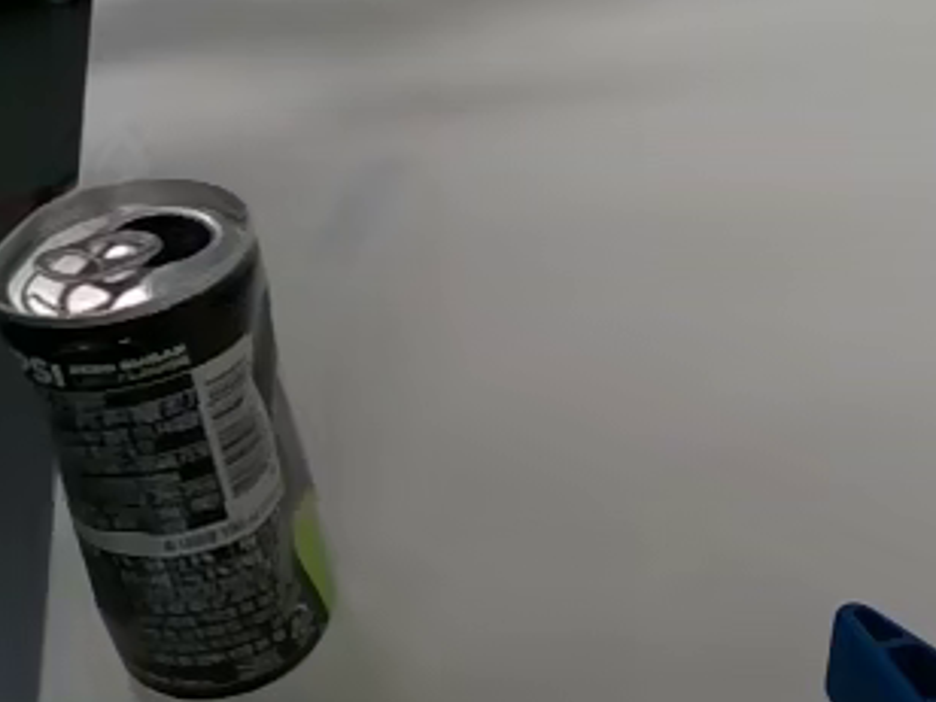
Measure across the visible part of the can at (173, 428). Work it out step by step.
Actual span ≈ 11.2 cm
Endpoints: (93, 187), (260, 689)
Apparent span = √((260 - 93)² + (689 - 187)²) = 529 px
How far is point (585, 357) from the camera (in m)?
0.35
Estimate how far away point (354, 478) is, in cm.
31.7
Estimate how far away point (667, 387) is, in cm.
33.4
